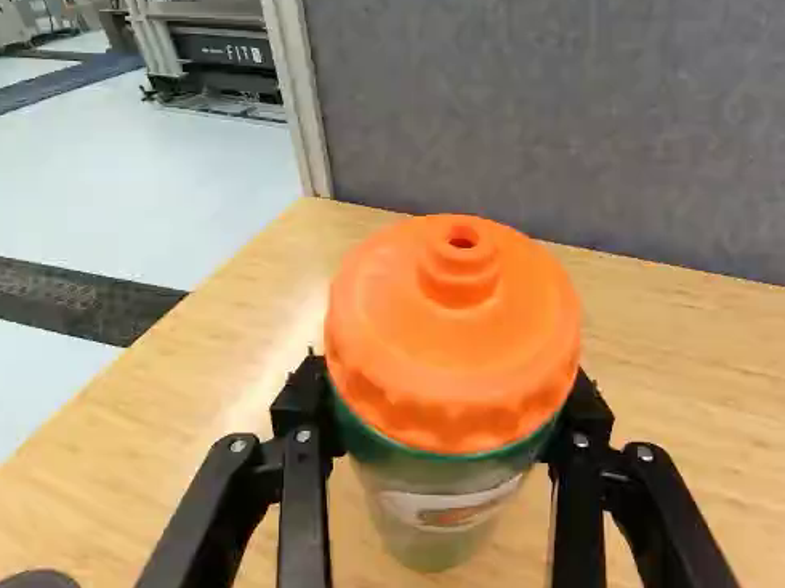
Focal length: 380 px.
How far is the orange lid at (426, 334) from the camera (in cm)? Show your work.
Physical size ≈ 6.4 cm
Endpoints: (326, 334), (579, 334)
Size in the image = 579 - 326 = 253 px
Distance = focal length * physical size / size in the image = 380 * 6.4 / 253 = 9.6 cm
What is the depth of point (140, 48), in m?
2.58
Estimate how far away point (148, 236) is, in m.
1.66
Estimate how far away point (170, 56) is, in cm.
252.5
